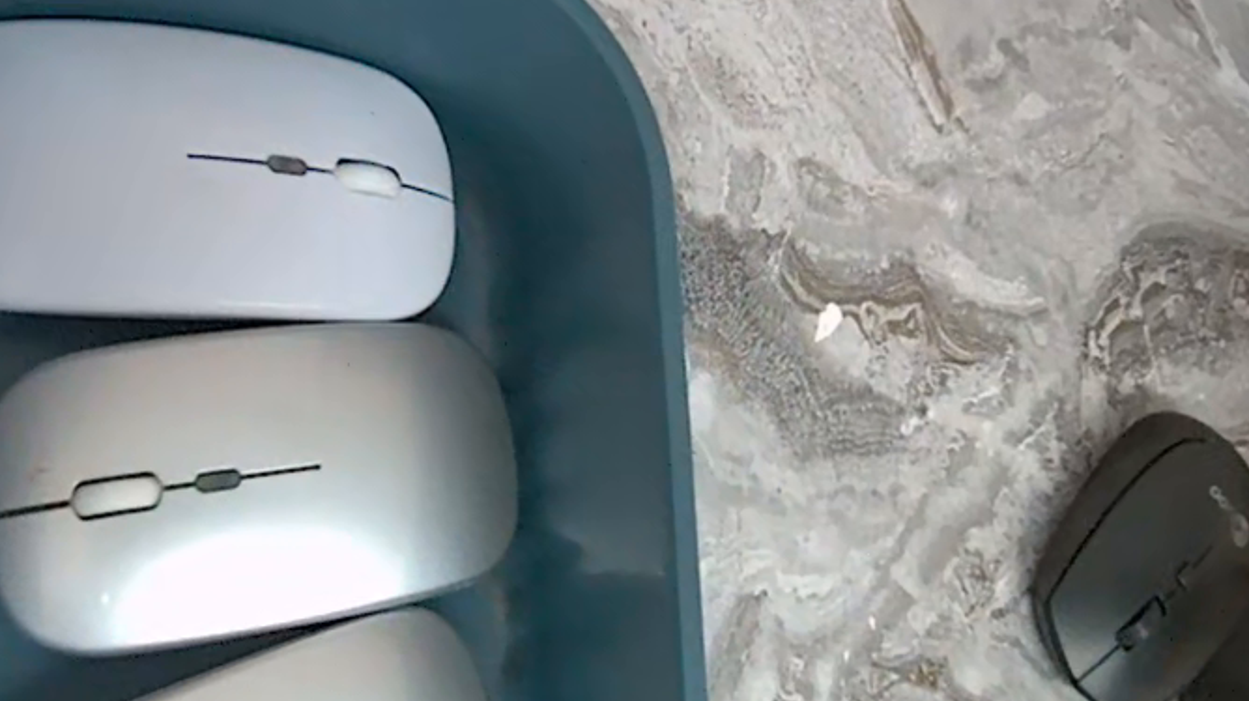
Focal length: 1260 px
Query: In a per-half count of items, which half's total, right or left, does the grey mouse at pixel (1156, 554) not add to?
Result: left
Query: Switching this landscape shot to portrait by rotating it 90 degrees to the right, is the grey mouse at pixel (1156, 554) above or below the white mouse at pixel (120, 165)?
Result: below
